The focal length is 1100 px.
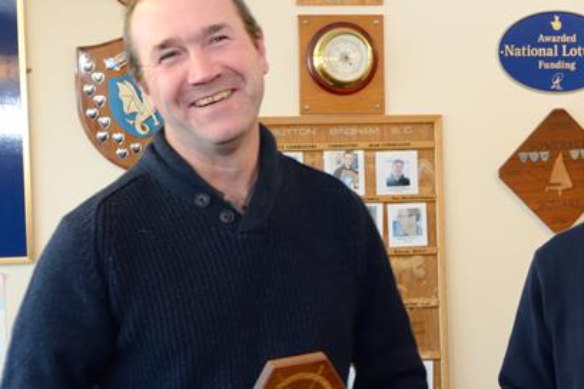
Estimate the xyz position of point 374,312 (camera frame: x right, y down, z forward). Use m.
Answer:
(0.12, 0.17, 1.62)

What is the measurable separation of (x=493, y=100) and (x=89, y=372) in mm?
2109

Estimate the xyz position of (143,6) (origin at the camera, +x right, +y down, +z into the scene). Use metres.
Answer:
(-0.20, -0.25, 1.51)

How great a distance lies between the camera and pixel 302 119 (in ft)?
10.4

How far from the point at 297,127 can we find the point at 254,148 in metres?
1.66

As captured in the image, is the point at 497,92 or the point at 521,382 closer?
the point at 521,382

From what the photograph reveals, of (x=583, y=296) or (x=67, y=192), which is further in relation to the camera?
(x=67, y=192)

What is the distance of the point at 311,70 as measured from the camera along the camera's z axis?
125 inches

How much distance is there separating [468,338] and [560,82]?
2.68 ft

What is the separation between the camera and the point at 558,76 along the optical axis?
3264 mm

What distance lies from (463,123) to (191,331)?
2.01 m

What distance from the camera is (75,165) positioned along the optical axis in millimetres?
3153

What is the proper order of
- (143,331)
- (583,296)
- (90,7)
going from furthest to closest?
(90,7), (583,296), (143,331)

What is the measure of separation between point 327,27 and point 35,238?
101cm

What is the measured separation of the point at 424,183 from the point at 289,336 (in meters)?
1.87

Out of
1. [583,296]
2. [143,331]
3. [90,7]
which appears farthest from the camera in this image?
[90,7]

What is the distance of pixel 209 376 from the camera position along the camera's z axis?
1.38 metres

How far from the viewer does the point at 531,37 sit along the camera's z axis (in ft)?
10.7

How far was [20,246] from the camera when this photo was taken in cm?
312

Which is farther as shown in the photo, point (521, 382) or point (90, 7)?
point (90, 7)

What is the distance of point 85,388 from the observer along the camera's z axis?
141cm

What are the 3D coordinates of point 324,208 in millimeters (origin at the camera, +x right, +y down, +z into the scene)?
(46, 20, 1570)

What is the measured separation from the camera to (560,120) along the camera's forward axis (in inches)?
128
